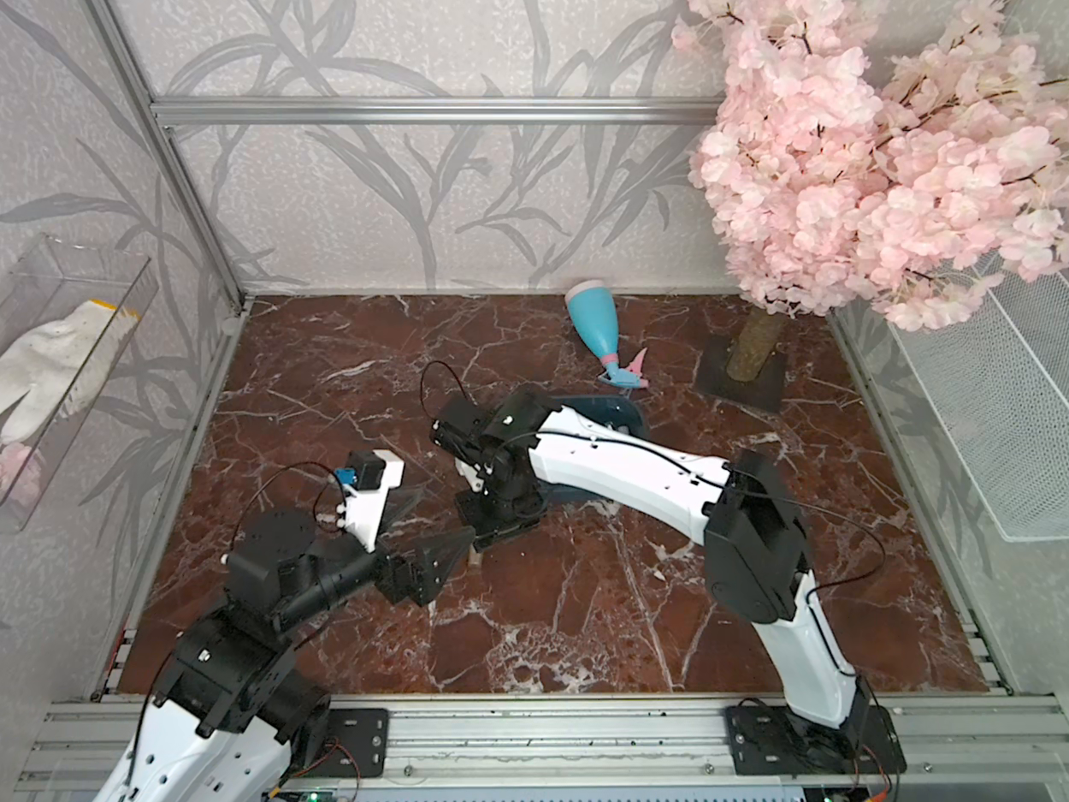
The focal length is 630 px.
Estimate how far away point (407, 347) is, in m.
1.15
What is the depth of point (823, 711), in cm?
62.4
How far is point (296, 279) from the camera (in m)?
1.25
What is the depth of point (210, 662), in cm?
51.1
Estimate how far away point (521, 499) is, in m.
0.72
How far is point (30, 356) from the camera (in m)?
0.70
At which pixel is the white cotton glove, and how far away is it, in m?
(45, 371), 0.689 m
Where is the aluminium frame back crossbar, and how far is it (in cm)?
(629, 110), 121.7 cm
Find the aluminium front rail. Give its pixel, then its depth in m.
(997, 739), 0.768 m
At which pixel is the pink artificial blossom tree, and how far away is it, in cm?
(828, 170), 71.6 cm
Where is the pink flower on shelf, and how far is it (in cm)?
(14, 477), 56.8 cm
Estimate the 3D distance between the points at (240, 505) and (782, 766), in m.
0.80
